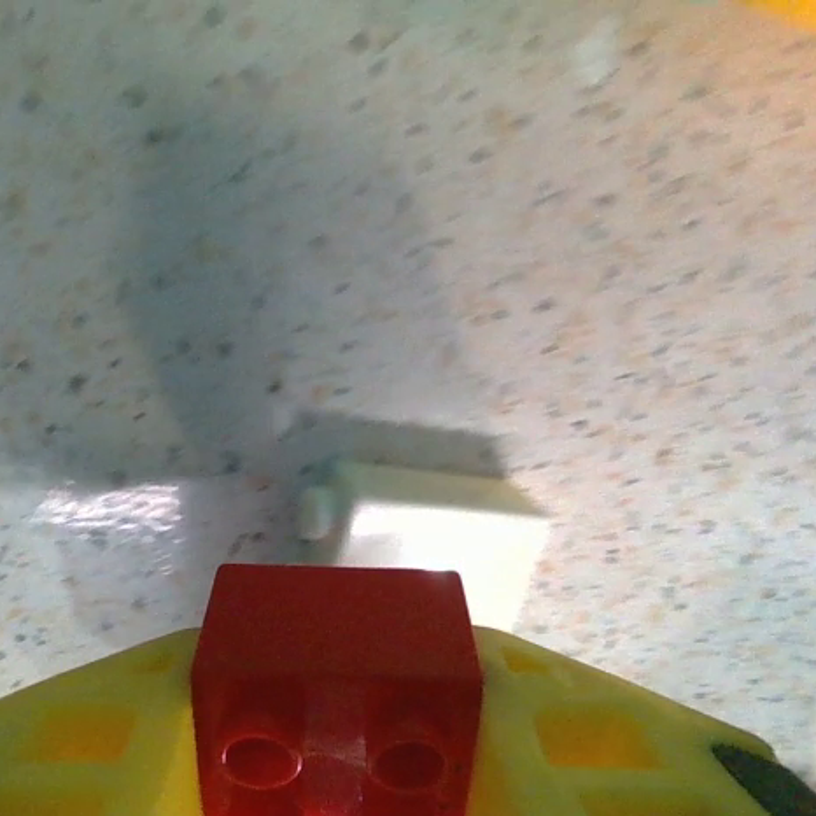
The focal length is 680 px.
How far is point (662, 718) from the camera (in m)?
0.067
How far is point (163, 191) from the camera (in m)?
0.103
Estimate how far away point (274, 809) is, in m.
0.078
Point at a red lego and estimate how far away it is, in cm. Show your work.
Position in the image: (335, 692)
Edge pixels: (193, 702), (480, 702)
Size in pixels = 480 - 193 = 287 px
Real size ≈ 3.1 cm
Depth = focal length × real size / size in pixels = 680 × 3.1 / 287 = 7.3 cm
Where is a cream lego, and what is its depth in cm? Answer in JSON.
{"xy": [422, 526], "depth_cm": 11.7}
